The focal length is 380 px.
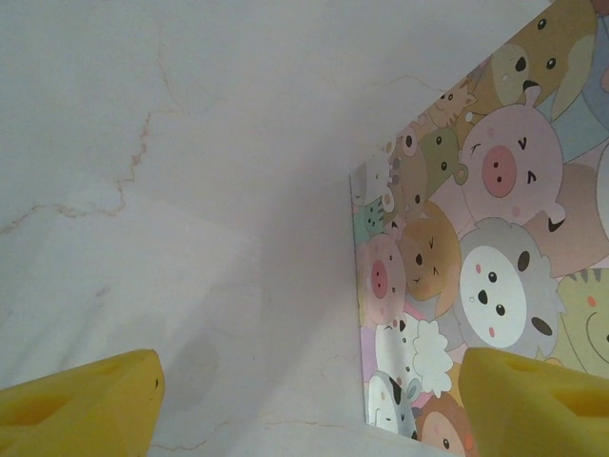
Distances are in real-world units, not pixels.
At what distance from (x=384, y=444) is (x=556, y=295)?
0.202m

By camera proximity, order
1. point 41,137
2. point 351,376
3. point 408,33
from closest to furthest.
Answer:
point 41,137, point 351,376, point 408,33

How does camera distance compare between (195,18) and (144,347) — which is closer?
(144,347)

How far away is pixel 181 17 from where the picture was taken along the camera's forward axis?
1.025 ft

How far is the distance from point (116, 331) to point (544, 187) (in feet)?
0.824

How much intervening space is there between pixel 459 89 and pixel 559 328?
129 mm

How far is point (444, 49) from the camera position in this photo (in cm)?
44.0

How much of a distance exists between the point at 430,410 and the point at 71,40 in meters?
0.351

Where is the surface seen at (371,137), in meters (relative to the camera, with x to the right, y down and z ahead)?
(0.064, -0.087, 0.362)

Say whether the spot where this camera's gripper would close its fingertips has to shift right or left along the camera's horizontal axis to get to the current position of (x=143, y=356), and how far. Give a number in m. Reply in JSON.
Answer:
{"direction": "left", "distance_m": 0.039}

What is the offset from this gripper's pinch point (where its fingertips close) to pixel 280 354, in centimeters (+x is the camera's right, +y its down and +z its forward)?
(-2.0, 5.9, 18.3)

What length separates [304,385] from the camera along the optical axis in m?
0.278

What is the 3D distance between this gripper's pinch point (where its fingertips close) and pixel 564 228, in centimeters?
12.2

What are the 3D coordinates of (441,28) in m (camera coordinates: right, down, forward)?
(0.164, -0.240, 0.446)

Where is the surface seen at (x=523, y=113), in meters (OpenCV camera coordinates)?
(0.098, -0.051, 0.167)

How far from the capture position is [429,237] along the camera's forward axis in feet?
0.733

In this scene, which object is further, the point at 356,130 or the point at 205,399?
the point at 356,130

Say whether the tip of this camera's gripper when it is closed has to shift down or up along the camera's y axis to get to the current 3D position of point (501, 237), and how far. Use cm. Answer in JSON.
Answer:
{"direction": "up", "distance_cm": 3.0}

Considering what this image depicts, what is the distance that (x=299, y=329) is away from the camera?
0.287 m

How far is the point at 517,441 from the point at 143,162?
0.887ft

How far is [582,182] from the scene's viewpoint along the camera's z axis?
5.62 inches

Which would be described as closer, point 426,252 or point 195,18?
point 426,252

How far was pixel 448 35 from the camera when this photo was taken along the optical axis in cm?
44.8

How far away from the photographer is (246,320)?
0.273 metres

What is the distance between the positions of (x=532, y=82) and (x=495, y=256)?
8.0cm

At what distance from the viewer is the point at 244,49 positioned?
32.9cm

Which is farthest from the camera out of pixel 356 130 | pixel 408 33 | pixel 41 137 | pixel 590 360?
pixel 408 33
